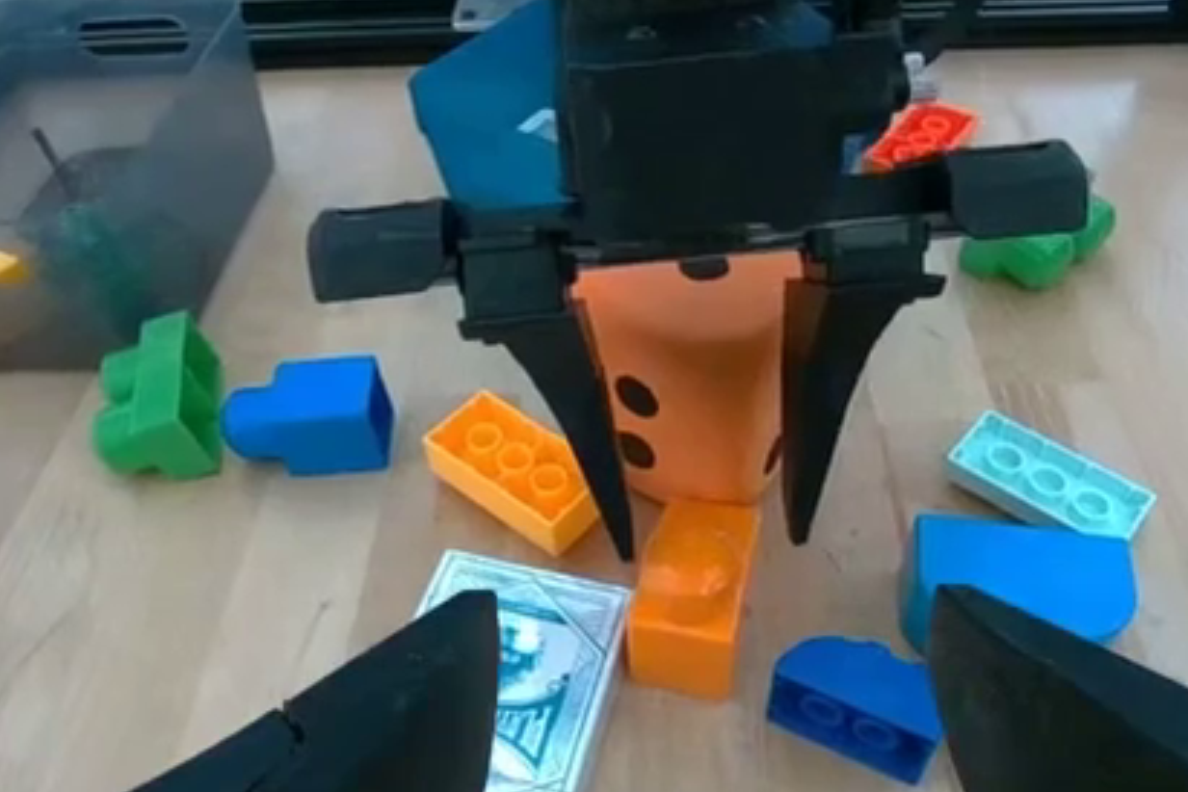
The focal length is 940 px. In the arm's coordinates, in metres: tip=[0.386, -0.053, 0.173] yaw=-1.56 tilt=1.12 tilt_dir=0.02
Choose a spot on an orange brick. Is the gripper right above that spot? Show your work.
Orange brick: pixel (700, 550)
Going straight down, the gripper lands: below the image
Offset right in the image ≈ 0.010 m
Offset up in the image ≈ 0.113 m
Image right, in the arm's axes = (cos(yaw), sin(yaw)) = (cos(-1.56), sin(-1.56)) = (0.011, -1.000)
Image up, in the arm's axes = (-sin(yaw), cos(yaw)) = (1.000, 0.011)
Move = offset right × image right + offset up × image up = 0.010 × (0.011, -1.000) + 0.113 × (1.000, 0.011) = (0.113, -0.009) m
Target = tip + move = (0.386, -0.053) + (0.113, -0.009) = (0.499, -0.062) m
Length of the move = √(0.113² + (-0.009)²) = 0.113 m
Lined up (within 0.02 m)? 0.113 ≥ 0.02, so no
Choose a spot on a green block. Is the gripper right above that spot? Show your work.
Green block: pixel (160, 377)
Going straight down, the gripper lands: below the image
Offset right in the image ≈ -0.189 m
Offset up in the image ≈ 0.204 m
Image right, in the arm's axes = (cos(yaw), sin(yaw)) = (cos(-1.56), sin(-1.56)) = (0.011, -1.000)
Image up, in the arm's axes = (-sin(yaw), cos(yaw)) = (1.000, 0.011)
Move = offset right × image right + offset up × image up = -0.189 × (0.011, -1.000) + 0.204 × (1.000, 0.011) = (0.202, 0.191) m
Target = tip + move = (0.386, -0.053) + (0.202, 0.191) = (0.588, 0.138) m
Length of the move = √(0.202² + 0.191²) = 0.278 m
Lined up (within 0.02 m)? 0.278 ≥ 0.02, so no
